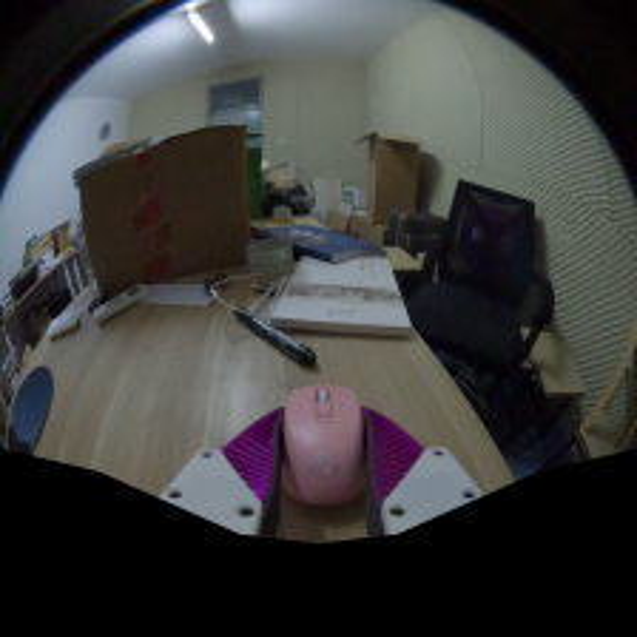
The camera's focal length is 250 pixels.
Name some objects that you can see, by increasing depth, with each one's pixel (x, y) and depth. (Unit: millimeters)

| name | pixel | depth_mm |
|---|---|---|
| black marker pen | [297, 351] | 261 |
| white remote control | [115, 305] | 353 |
| white book | [356, 294] | 362 |
| brown cardboard box | [180, 206] | 405 |
| white paper sheet | [157, 294] | 418 |
| clear plastic container | [265, 254] | 442 |
| blue book | [328, 245] | 519 |
| black office chair | [473, 282] | 994 |
| brown cardboard box | [393, 160] | 1637 |
| brown cardboard box | [362, 228] | 2236 |
| brown cardboard box | [336, 220] | 2843 |

